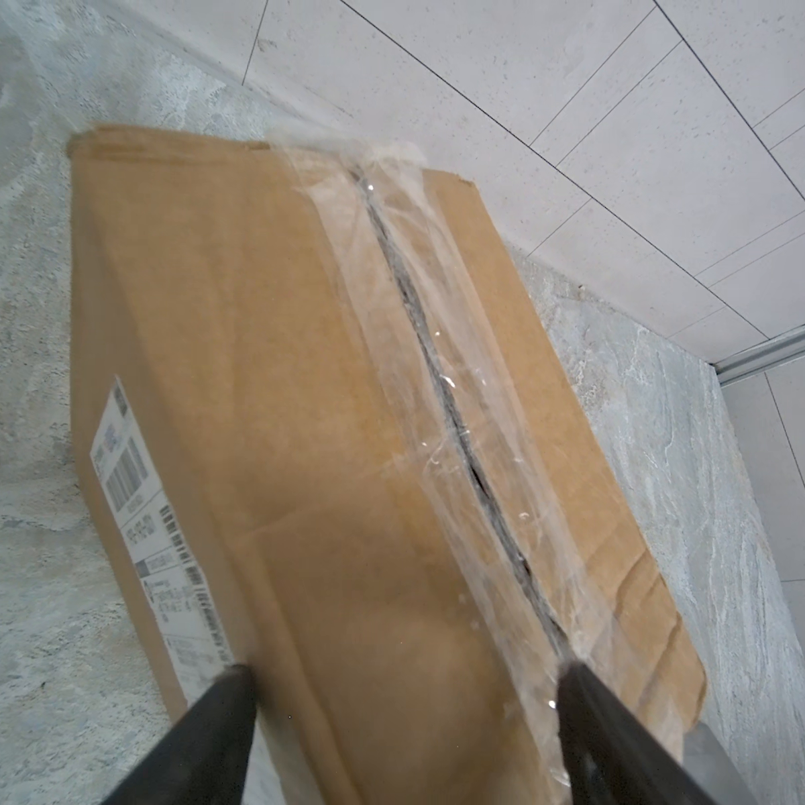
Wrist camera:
[request] For 'the gripper does not have the white label located at 170,574 on its ___ side' to be accurate in the camera view, which word goes in the blank, left or right?
[reply] right
[request] Would an arrow drawn from the gripper pointing toward the white label located at 170,574 aim to the left or right?
[reply] left
